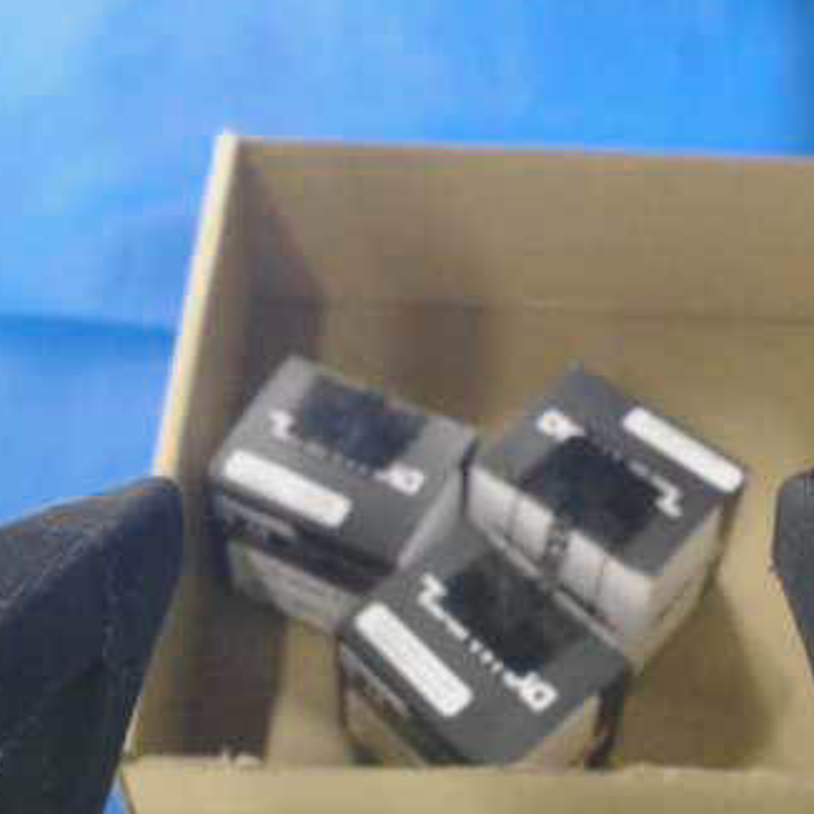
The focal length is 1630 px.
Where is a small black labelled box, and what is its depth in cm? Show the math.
Pixel: (331, 482)
Endpoints: (284, 612), (375, 392)
Size in pixels = √((375 − 284)² + (612 − 392)²) = 238 px
Real size ≈ 6.6 cm
Depth = focal length × real size / size in pixels = 1630 × 6.6 / 238 = 45.2 cm
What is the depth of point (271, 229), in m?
0.509
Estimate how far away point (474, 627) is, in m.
0.398
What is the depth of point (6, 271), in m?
0.537
